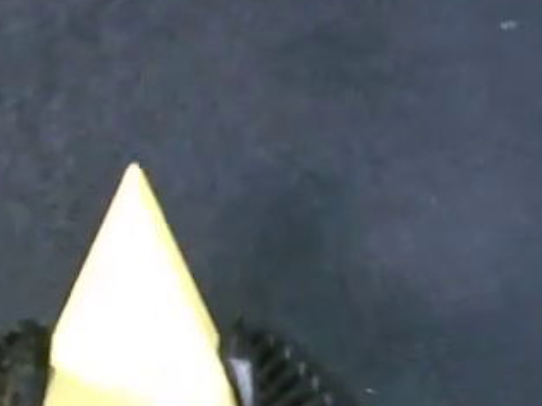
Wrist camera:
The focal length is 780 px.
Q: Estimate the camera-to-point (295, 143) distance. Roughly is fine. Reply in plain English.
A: Its depth is about 151 mm.
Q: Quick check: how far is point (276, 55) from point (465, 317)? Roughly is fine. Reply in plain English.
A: 71 mm
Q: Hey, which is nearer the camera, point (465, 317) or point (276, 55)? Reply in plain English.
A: Closer: point (276, 55)
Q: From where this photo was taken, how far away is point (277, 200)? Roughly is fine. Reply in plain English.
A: Depth: 156 mm.
